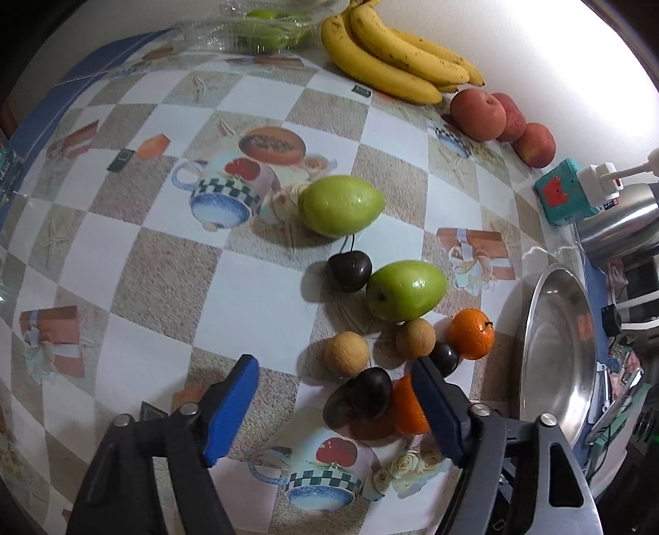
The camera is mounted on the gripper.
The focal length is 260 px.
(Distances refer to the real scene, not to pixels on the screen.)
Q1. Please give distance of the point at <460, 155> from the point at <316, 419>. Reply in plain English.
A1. approx 0.28 m

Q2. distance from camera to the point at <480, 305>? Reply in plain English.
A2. I'd estimate 0.18 m.

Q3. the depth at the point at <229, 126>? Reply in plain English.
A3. It's roughly 0.18 m from the lens.

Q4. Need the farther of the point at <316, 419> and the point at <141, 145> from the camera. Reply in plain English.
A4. The point at <141, 145> is the more distant one.

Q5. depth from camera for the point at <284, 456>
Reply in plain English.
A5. 0.12 m.

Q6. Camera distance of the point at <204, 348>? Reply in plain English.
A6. Roughly 0.13 m.

